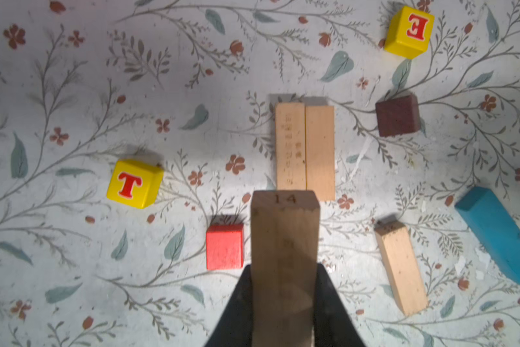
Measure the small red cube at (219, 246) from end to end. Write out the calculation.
True span ≈ 3.0 cm
Edge pixels: (206, 247), (243, 246)
Apparent span = √((243 - 206)² + (247 - 246)²) = 37 px
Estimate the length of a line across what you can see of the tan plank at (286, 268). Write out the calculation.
True span ≈ 2.4 cm
Edge pixels: (251, 268), (316, 268)
Apparent span = 316 - 251 = 65 px
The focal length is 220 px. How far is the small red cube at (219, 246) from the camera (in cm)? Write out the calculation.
Distance from the camera = focal length × true span / apparent span = 220 × 3.0 / 37 = 17.8 cm
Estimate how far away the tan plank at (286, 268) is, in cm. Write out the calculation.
Distance from the camera = focal length × true span / apparent span = 220 × 2.4 / 65 = 8.1 cm
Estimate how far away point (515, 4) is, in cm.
20.6
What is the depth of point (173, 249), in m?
0.19
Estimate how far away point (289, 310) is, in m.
0.08
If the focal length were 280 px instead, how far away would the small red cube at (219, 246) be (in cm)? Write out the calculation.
Distance from the camera = focal length × true span / apparent span = 280 × 3.0 / 37 = 22.7 cm
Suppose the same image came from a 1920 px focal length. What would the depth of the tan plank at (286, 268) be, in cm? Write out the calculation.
Distance from the camera = focal length × true span / apparent span = 1920 × 2.4 / 65 = 70.9 cm
